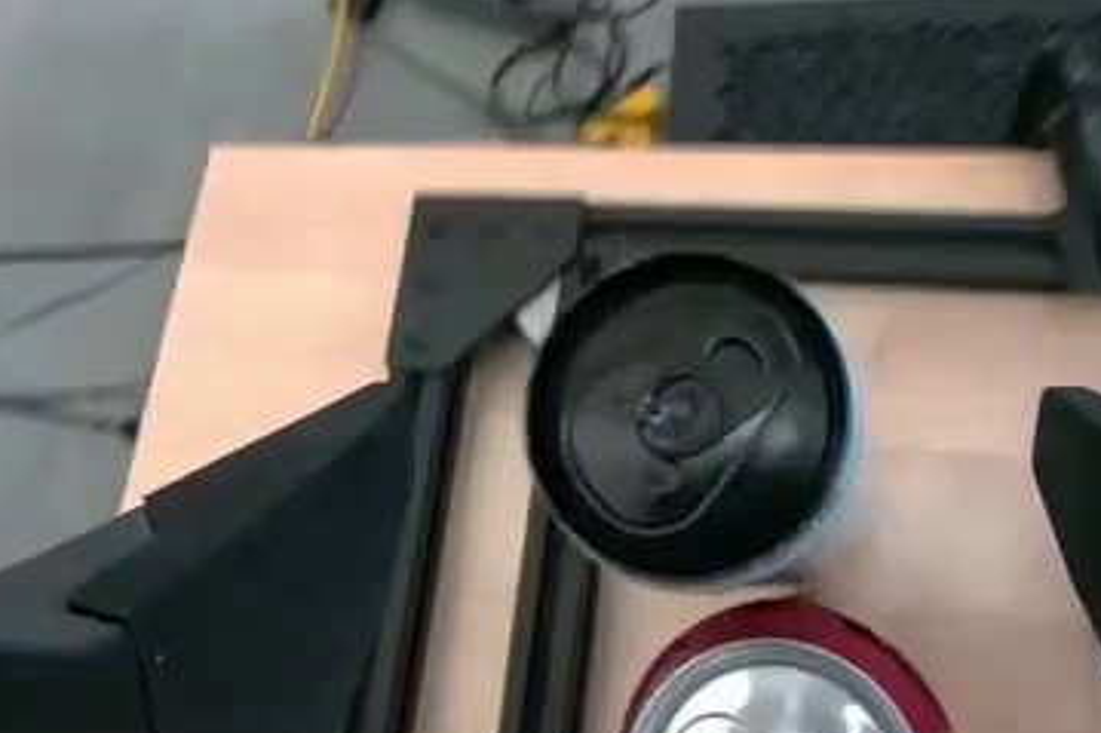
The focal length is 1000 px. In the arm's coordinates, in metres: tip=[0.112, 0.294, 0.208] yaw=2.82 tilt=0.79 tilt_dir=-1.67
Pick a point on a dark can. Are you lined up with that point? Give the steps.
Dark can: pixel (688, 412)
Spot straight below the gripper: (774, 512)
Error right in the picture ≈ -0.013 m
Error up in the picture ≈ 0.017 m
Picture right, in the arm's axes = (cos(yaw), sin(yaw)) = (cos(2.82), sin(2.82)) = (-0.949, 0.316)
Picture up, in the arm's axes = (-sin(yaw), cos(yaw)) = (-0.316, -0.949)
Move = error right × picture right + error up × picture up = -0.013 × (-0.949, 0.316) + 0.017 × (-0.316, -0.949) = (0.007, -0.020) m
Goal = tip + move = (0.112, 0.294) + (0.007, -0.020) = (0.119, 0.274) m
Length of the move = √(0.007² + (-0.020)²) = 0.021 m
Lined up (within 0.02 m)? 0.021 ≥ 0.02, so no
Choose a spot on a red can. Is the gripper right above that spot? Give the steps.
Red can: pixel (786, 713)
Spot straight below the gripper: (774, 512)
Error right in the picture ≈ -0.003 m
Error up in the picture ≈ -0.029 m
Picture right, in the arm's axes = (cos(yaw), sin(yaw)) = (cos(2.82), sin(2.82)) = (-0.949, 0.316)
Picture up, in the arm's axes = (-sin(yaw), cos(yaw)) = (-0.316, -0.949)
Move = error right × picture right + error up × picture up = -0.003 × (-0.949, 0.316) + (-0.029) × (-0.316, -0.949) = (0.012, 0.027) m
Goal = tip + move = (0.112, 0.294) + (0.012, 0.027) = (0.124, 0.321) m
Length of the move = √(0.012² + 0.027²) = 0.030 m
Lined up (within 0.02 m)? 0.030 ≥ 0.02, so no
